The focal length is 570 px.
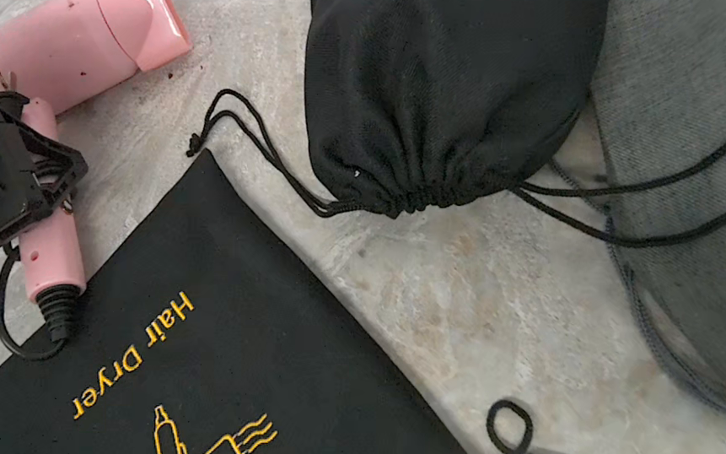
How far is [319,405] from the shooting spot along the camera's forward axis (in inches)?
11.92

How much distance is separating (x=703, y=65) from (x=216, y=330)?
284mm

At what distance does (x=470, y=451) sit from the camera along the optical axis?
28.3 centimetres

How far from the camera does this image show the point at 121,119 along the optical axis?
16.75 inches

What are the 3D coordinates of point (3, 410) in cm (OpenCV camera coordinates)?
(-22.6, 10.7, 35.0)

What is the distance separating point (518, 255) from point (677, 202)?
83mm

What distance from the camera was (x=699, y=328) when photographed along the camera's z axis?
24.5 centimetres

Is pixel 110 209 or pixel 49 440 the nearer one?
pixel 49 440

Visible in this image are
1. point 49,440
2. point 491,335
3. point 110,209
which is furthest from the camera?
point 110,209

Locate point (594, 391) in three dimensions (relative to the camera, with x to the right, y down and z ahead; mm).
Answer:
(110, 73, 279)

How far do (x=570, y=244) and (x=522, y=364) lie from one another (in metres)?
0.066

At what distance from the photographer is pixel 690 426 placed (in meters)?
0.264

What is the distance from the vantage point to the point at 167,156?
40.0 centimetres

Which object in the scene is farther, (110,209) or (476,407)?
(110,209)

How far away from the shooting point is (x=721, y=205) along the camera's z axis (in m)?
0.242

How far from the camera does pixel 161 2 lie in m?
0.376

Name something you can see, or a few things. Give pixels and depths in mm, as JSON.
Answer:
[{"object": "stuffed black drawstring pouch", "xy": [460, 29], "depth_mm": 266}, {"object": "pink hair dryer", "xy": [84, 36], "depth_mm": 368}]

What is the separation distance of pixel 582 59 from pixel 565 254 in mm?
97
